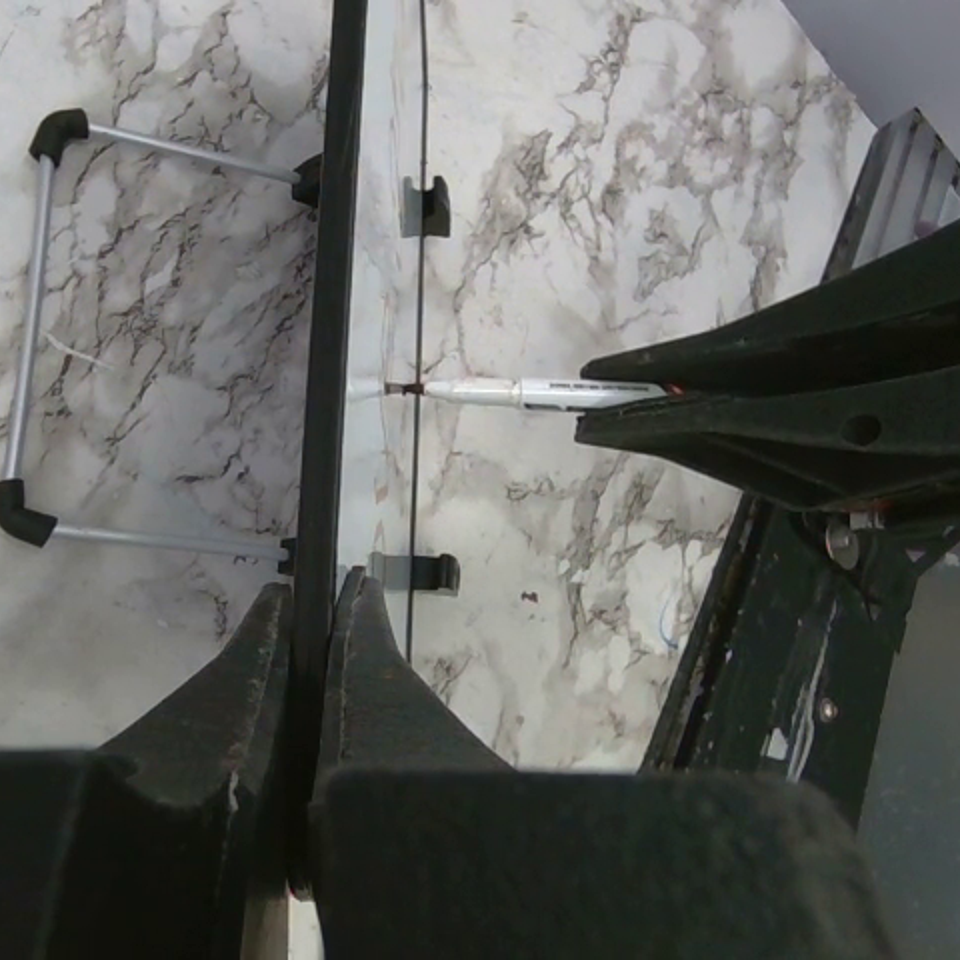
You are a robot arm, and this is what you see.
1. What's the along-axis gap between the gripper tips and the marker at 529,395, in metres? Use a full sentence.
Measured along the approach axis, the fingertips are short of the marker at 529,395 by 0.109 m.
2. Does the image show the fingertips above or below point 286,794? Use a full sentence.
In the image, the fingertips are above point 286,794.
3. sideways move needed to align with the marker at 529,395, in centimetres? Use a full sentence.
To be in line with the marker at 529,395, the fingertips should slide 6.0 cm to the right.
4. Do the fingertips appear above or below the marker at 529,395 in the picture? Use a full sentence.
The fingertips appear below the marker at 529,395 in the picture.
